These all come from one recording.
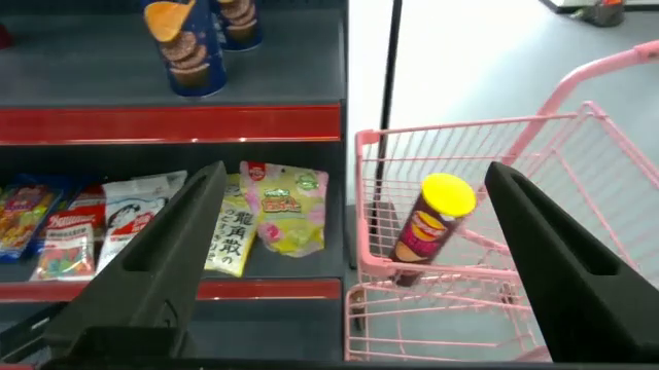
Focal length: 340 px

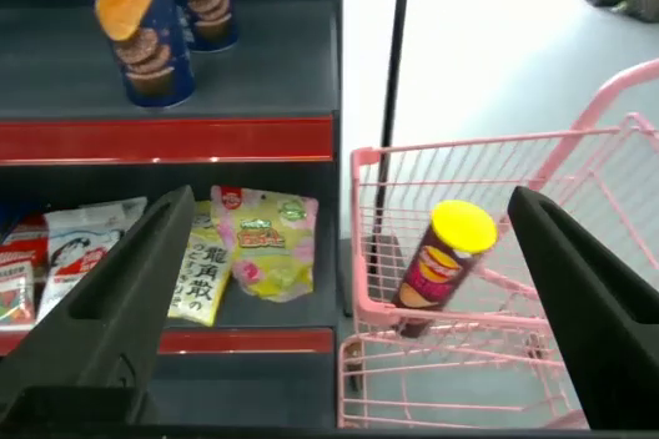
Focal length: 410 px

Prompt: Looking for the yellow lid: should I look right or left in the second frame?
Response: right

